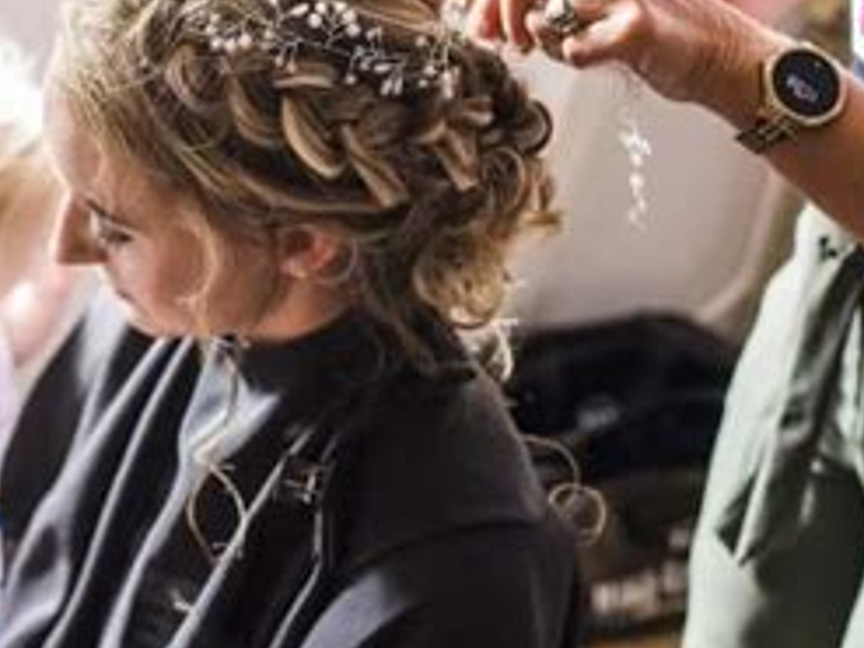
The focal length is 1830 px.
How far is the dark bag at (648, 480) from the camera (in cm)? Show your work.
Edge pixels: (656, 310), (588, 640)
Actual span ≈ 40.6 cm
Span in pixels = √((656 − 588)² + (640 − 310)²) = 337 px
Depth = focal length × actual span / span in pixels = 1830 × 40.6 / 337 = 220.5 cm
